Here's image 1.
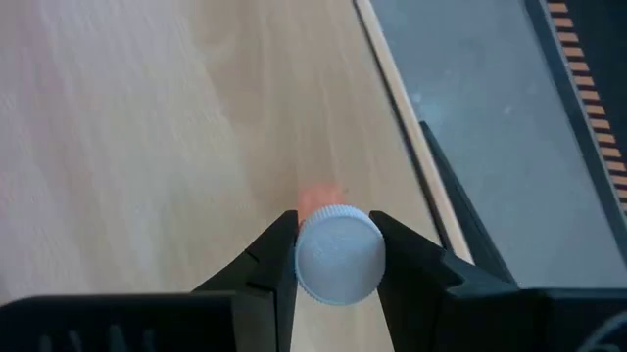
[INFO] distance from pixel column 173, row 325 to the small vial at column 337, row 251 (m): 0.054
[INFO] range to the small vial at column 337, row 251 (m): 0.085
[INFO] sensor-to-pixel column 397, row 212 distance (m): 0.165
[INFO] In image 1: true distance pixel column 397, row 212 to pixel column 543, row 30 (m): 1.471
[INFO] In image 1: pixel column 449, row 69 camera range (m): 1.174
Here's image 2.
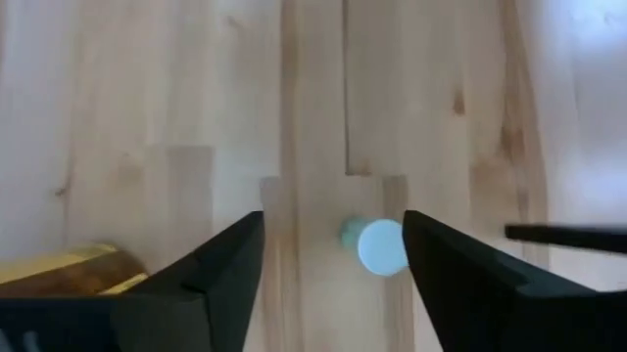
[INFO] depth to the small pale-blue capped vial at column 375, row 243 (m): 0.152
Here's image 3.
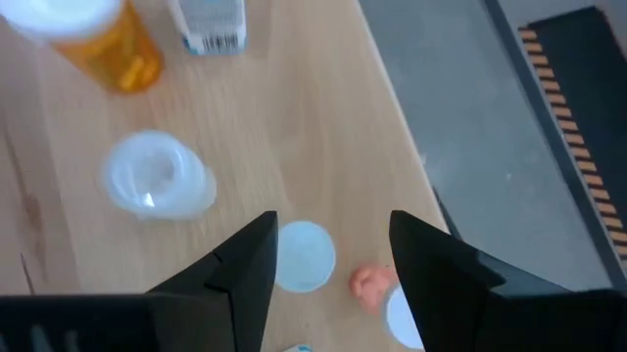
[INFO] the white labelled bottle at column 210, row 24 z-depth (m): 0.168
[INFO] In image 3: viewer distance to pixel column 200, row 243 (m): 0.175
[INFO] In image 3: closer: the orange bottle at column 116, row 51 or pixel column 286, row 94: orange bottle at column 116, row 51
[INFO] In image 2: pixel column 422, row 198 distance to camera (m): 0.219
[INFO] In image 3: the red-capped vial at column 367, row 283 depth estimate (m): 0.172
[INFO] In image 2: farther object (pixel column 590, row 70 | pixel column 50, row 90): pixel column 590, row 70
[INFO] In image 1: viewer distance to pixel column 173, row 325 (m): 0.036
